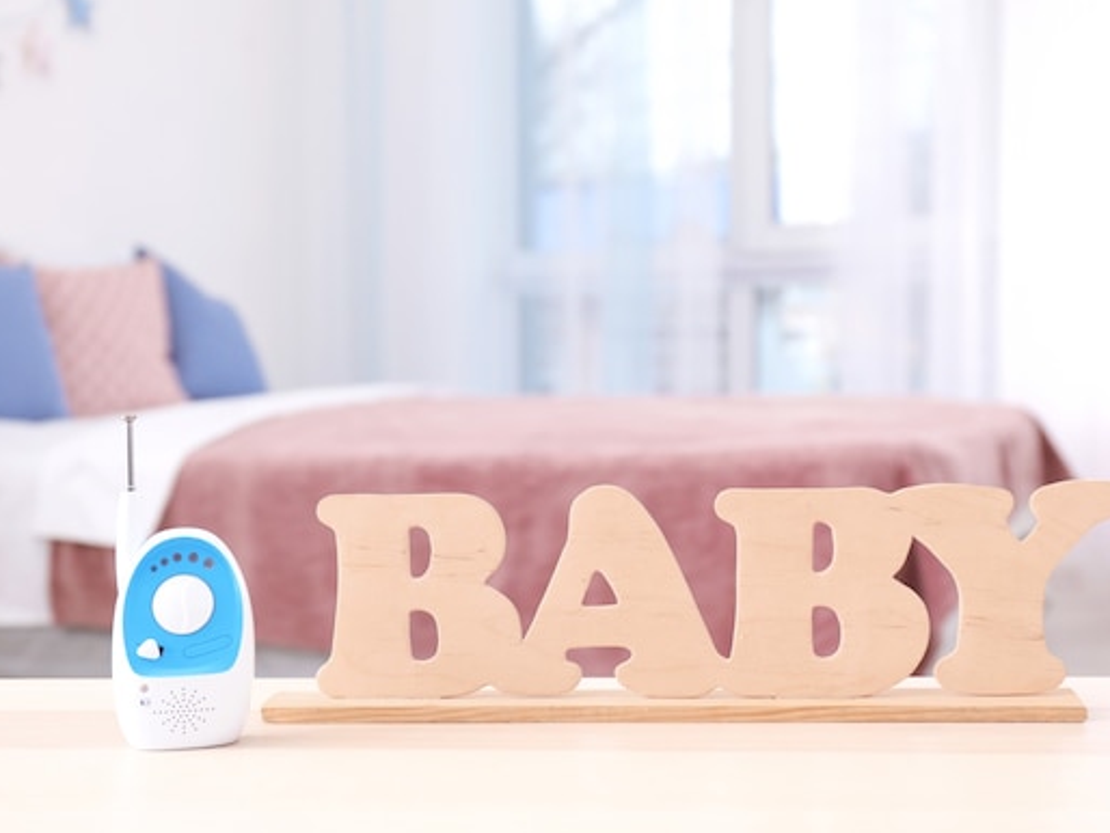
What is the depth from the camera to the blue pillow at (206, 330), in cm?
326.8
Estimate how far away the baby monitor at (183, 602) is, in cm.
81.0
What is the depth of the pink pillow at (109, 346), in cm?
296.3
